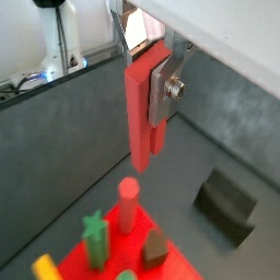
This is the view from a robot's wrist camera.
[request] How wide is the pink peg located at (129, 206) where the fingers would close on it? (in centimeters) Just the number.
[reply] 3.0
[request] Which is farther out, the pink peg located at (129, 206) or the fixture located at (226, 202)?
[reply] fixture
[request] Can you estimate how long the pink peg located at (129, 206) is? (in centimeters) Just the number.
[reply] 9.5
